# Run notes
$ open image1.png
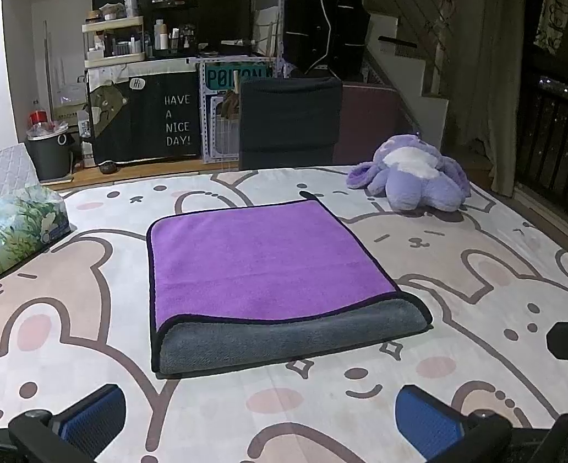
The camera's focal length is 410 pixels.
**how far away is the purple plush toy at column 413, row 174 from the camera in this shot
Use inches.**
27.3 inches

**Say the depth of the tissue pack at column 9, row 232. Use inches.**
18.5 inches

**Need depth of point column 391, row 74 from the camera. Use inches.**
91.7 inches

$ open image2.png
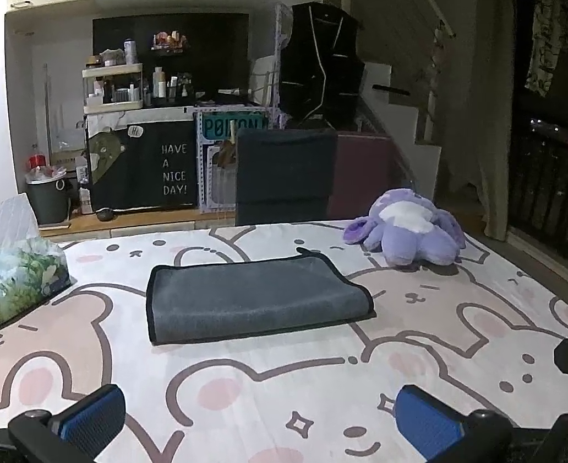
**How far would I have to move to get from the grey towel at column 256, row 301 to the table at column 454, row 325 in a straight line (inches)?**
11.4 inches

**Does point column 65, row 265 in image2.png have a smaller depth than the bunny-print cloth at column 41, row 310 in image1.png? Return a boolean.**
False

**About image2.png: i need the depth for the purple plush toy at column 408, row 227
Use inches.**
28.4 inches

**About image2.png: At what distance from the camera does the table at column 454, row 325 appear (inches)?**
21.7 inches

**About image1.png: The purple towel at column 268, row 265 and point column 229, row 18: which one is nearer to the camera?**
The purple towel at column 268, row 265

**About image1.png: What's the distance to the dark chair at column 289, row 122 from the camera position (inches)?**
56.5 inches

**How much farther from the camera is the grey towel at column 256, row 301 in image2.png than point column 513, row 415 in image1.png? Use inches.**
8.8 inches

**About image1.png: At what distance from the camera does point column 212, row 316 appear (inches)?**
15.7 inches

